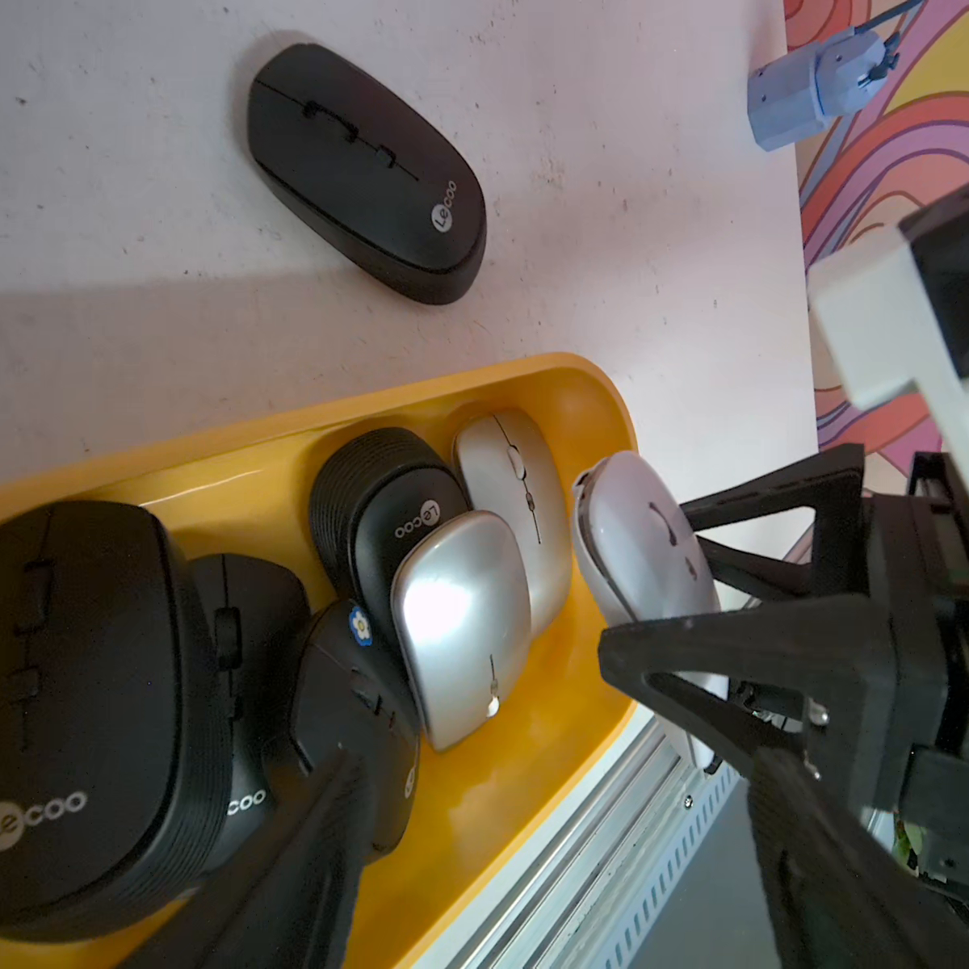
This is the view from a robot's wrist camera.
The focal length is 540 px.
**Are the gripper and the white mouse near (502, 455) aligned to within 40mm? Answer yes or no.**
yes

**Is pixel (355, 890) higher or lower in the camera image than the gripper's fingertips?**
lower

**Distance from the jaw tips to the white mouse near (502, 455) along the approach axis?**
about 163mm

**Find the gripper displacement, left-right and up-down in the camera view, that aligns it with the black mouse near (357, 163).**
left by 70mm / up by 94mm

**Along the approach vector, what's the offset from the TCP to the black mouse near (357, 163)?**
about 155mm

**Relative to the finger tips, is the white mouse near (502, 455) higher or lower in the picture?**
higher

